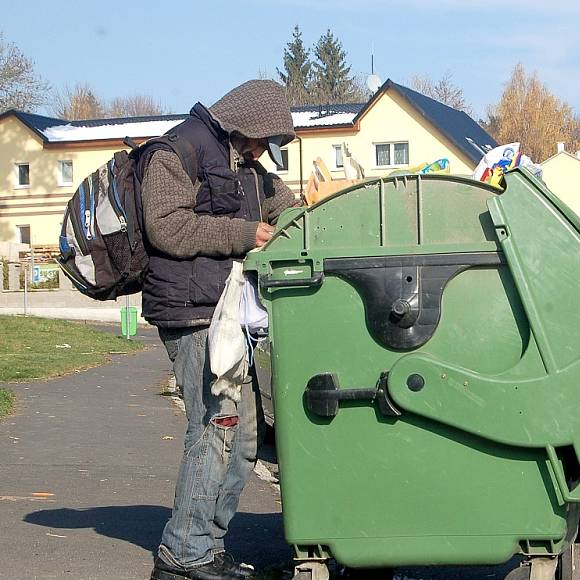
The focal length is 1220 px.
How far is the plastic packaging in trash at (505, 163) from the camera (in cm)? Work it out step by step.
Endpoints: (472, 176), (540, 166)
Physical size ≈ 32.1 cm
Size in pixels = √((540 - 472)² + (176 - 166)²) = 69 px
Depth = focal length · physical size / size in pixels = 1220 · 32.1 / 69 = 567.6 cm
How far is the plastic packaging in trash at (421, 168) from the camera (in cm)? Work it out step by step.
Endpoints: (392, 172), (450, 165)
Physical size ≈ 25.0 cm
Size in pixels = √((450 - 392)² + (172 - 165)²) = 58 px
Depth = focal length · physical size / size in pixels = 1220 · 25.0 / 58 = 525.9 cm
